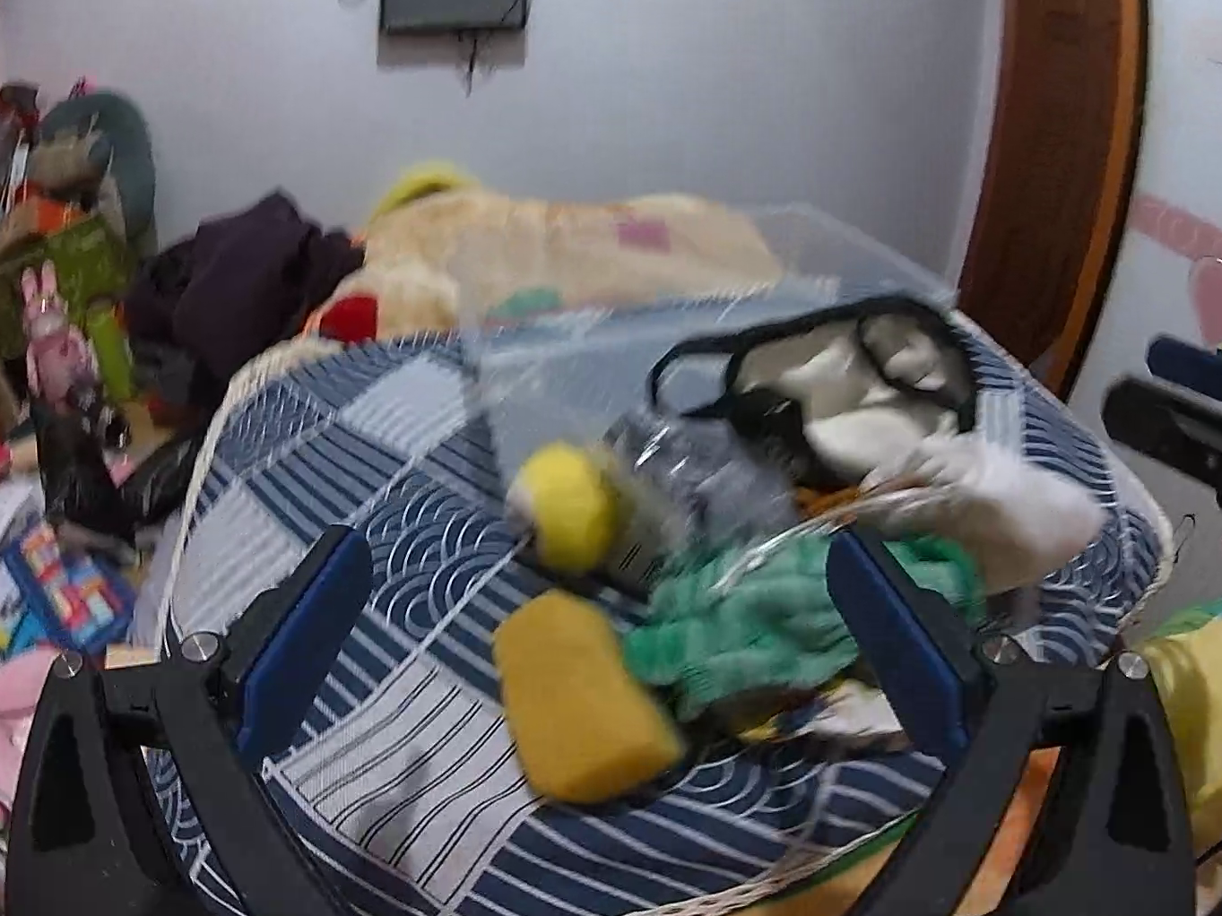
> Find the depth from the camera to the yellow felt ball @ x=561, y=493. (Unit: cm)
roughly 19.5 cm
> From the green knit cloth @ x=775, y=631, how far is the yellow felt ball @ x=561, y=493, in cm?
roughly 8.9 cm
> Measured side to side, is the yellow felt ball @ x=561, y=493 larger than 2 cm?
yes
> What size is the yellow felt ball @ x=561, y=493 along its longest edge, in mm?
roughly 48 mm
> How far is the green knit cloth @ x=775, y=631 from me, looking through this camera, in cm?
roughly 14.3 cm
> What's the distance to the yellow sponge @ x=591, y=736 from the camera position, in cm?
roughly 12.1 cm
